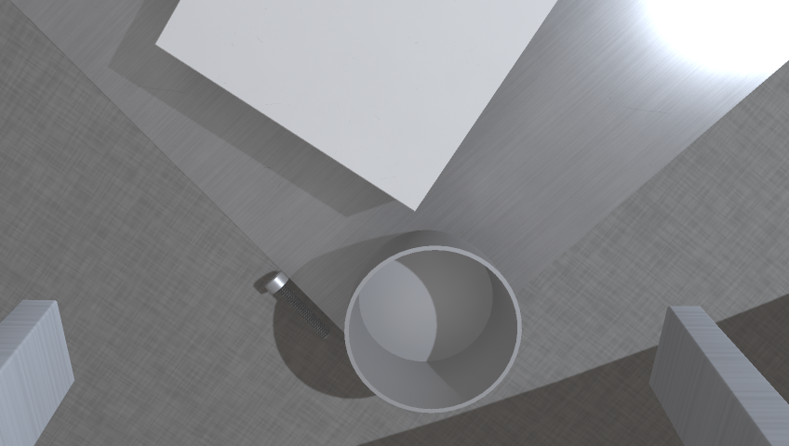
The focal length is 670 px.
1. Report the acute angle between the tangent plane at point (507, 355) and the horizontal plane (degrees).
~87°
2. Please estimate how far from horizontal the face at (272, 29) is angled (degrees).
~0°
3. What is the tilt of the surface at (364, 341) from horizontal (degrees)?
~84°
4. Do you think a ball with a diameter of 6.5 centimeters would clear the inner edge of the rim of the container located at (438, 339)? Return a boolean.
true
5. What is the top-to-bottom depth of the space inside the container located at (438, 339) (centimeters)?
~5.9 centimeters
